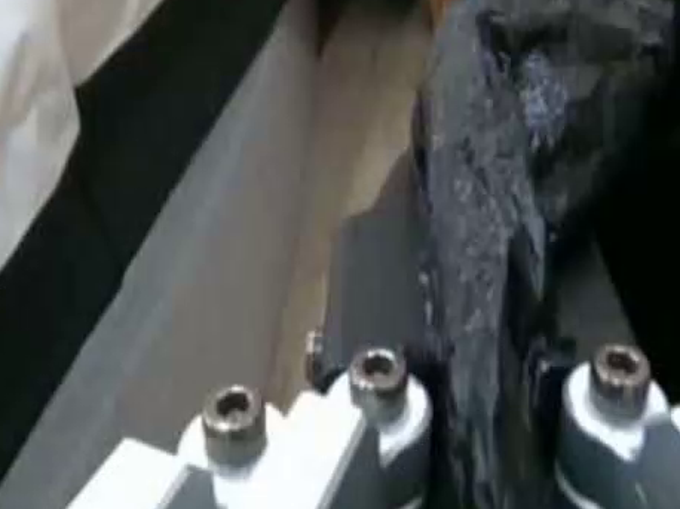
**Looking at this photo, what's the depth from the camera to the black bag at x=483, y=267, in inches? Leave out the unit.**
3.9

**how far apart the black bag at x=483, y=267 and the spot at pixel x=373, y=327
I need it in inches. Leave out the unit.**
0.7

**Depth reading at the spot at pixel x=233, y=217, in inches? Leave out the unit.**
27.0

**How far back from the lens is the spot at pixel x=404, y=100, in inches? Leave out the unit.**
40.7

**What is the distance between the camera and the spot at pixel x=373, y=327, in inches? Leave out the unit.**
4.1

